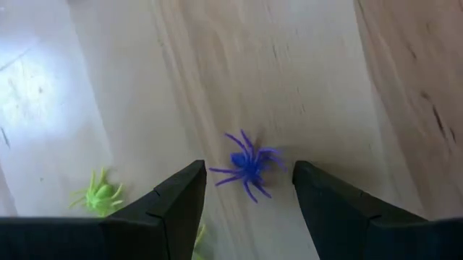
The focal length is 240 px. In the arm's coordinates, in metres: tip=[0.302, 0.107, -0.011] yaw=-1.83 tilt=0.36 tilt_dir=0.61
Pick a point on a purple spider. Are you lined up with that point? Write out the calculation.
Purple spider: at (249, 161)
Going straight down, the gripper lands at: (254, 172)
Gap right in the picture ≈ -0.002 m
Gap up in the picture ≈ 0.006 m
Picture right, in the arm's axes = (cos(yaw), sin(yaw)) = (cos(-1.83), sin(-1.83)) = (-0.256, -0.967)
Picture up, in the arm's axes = (-sin(yaw), cos(yaw)) = (0.967, -0.256)
Move = gap right * picture right + gap up * picture up = -0.002 * (-0.256, -0.967) + 0.006 * (0.967, -0.256) = (0.006, 0.000) m
Goal = tip + move = (0.302, 0.107) + (0.006, 0.000) = (0.308, 0.107) m
Length of the move = sqrt(0.006^2 + 0.000^2) = 0.006 m
Lined up (within 0.02 m)? 0.006 < 0.02, so yes
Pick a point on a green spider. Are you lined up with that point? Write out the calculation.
Green spider: at (102, 204)
Going straight down, the gripper lands at: (254, 172)
Gap right in the picture ≈ -0.086 m
Gap up in the picture ≈ -0.025 m
Picture right, in the arm's axes = (cos(yaw), sin(yaw)) = (cos(-1.83), sin(-1.83)) = (-0.256, -0.967)
Picture up, in the arm's axes = (-sin(yaw), cos(yaw)) = (0.967, -0.256)
Move = gap right * picture right + gap up * picture up = -0.086 * (-0.256, -0.967) + (-0.025) * (0.967, -0.256) = (-0.002, 0.090) m
Goal = tip + move = (0.302, 0.107) + (-0.002, 0.090) = (0.300, 0.197) m
Length of the move = sqrt((-0.002)^2 + 0.090^2) = 0.090 m
Lined up (within 0.02 m)? 0.090 >= 0.02, so no
